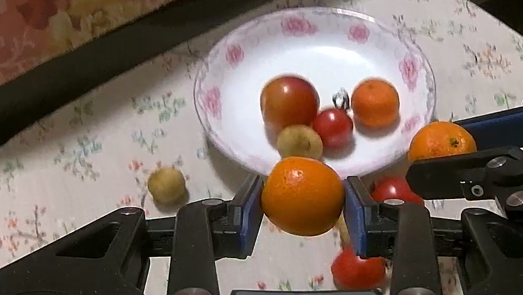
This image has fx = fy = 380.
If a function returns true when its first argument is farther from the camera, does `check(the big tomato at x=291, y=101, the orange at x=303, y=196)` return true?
yes
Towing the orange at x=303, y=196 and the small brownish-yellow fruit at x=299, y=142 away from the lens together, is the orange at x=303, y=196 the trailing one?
yes
